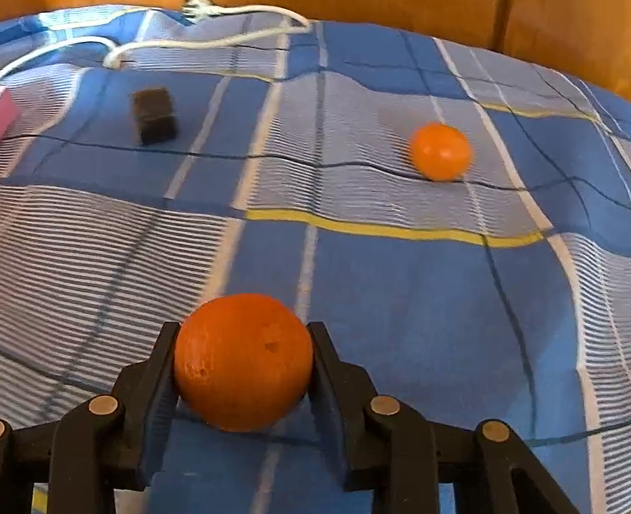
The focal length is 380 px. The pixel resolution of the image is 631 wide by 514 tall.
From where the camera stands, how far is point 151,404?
3.03 inches

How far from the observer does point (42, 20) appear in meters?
0.337

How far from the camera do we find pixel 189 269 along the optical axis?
164 mm

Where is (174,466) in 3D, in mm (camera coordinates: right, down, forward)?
(-43, 71, 107)

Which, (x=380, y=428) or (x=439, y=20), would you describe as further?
(x=439, y=20)

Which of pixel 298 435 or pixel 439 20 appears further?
pixel 439 20

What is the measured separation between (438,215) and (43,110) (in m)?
0.313

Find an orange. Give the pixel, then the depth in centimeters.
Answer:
(243,358), 9.0 centimeters

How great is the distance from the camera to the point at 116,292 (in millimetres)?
150

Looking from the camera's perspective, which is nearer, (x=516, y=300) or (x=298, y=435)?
(x=298, y=435)

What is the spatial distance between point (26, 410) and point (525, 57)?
23.19 inches

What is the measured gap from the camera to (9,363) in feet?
0.384

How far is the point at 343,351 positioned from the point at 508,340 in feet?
0.242

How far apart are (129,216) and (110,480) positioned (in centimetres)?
15.0

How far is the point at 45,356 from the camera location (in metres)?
0.124

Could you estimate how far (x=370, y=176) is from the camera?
0.215 m

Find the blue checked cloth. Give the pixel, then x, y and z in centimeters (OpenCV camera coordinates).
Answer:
(406, 311), at (3.9, 2.3, 15.7)

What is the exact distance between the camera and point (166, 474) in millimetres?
105

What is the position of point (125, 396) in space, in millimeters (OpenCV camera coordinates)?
(-43, 34, 77)
